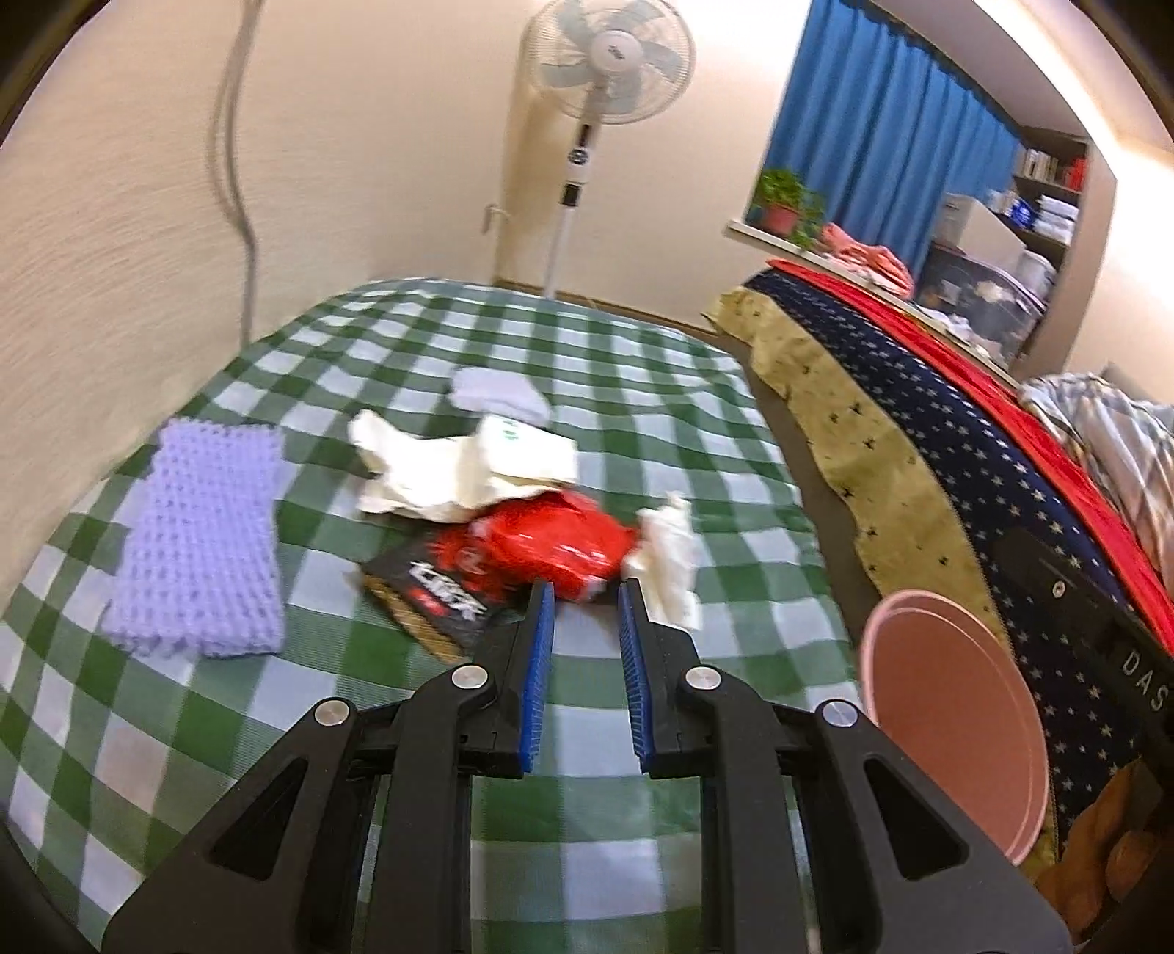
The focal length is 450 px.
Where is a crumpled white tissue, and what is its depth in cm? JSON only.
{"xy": [668, 566], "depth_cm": 19.1}
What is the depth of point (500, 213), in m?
1.101
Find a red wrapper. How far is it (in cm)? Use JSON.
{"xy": [551, 544], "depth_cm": 19.2}
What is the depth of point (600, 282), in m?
1.452
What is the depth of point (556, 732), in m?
0.154
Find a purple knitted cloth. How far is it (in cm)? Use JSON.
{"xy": [206, 536], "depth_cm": 14.5}
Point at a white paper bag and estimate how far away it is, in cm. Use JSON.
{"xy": [470, 470], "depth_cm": 24.0}
